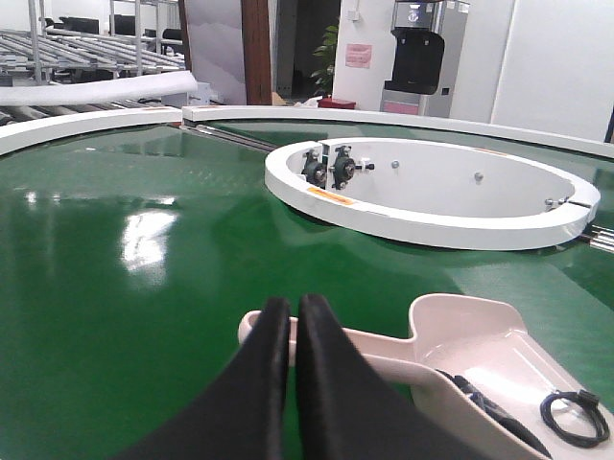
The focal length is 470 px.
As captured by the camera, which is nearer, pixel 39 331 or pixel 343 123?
pixel 39 331

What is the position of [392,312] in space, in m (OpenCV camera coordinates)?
(0.101, 0.104, 0.475)

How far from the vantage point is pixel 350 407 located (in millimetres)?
70

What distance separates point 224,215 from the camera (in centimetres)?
69.3

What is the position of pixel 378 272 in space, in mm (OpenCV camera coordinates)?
(101, 75, 557)

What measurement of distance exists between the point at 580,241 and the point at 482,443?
0.554 meters

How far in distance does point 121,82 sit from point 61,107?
8.76 inches

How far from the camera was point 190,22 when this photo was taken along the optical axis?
209.0 cm

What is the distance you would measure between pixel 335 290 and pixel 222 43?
1701mm

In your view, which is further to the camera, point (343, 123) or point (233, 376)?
point (343, 123)

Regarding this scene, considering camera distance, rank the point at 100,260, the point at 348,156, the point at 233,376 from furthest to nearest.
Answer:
the point at 348,156 > the point at 100,260 > the point at 233,376

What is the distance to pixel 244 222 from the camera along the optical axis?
670mm

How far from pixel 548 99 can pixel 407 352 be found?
333.8cm

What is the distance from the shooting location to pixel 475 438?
269 millimetres

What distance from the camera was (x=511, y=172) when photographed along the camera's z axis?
1048 millimetres

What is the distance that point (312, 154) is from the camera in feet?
3.310

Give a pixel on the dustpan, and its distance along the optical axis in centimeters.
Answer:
(461, 331), 43.4 centimeters

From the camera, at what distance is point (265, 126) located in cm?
142.8
